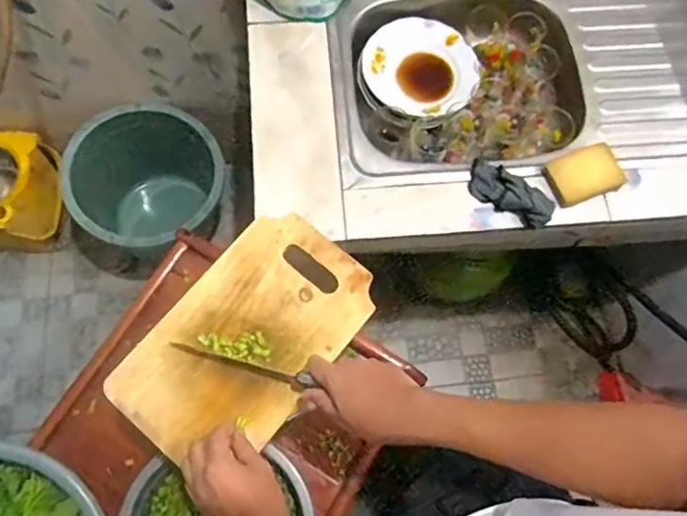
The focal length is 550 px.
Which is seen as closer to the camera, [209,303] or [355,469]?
[209,303]

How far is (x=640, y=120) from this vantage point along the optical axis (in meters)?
0.90

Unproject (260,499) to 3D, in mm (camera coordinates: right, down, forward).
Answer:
(-77, 222, 508)

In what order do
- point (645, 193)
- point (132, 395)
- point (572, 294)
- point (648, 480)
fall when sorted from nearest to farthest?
point (648, 480)
point (132, 395)
point (645, 193)
point (572, 294)

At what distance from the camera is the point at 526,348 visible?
1.42 m

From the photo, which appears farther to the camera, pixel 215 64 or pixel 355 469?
pixel 215 64

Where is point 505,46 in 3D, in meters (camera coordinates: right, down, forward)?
(0.284, -0.370, 0.958)

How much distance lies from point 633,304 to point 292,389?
35.99 inches

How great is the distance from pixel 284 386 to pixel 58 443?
383 mm

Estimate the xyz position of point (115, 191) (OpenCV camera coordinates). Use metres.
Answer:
(-0.600, -0.176, 1.440)

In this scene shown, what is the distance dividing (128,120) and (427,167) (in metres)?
0.86

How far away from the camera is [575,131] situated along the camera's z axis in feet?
2.95

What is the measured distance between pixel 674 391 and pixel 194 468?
1112 millimetres

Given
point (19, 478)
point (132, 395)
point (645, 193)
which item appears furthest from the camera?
point (645, 193)

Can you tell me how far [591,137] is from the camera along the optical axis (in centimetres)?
89.2

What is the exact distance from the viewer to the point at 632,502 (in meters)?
0.39

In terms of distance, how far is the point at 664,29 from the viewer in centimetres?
88.4

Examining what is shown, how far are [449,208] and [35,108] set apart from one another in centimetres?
100.3

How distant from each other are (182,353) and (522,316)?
103.3 cm

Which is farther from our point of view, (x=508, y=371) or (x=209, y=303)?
(x=508, y=371)

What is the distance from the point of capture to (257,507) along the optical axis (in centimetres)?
50.0

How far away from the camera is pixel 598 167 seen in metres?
0.82

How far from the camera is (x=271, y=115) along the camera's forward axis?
835 millimetres
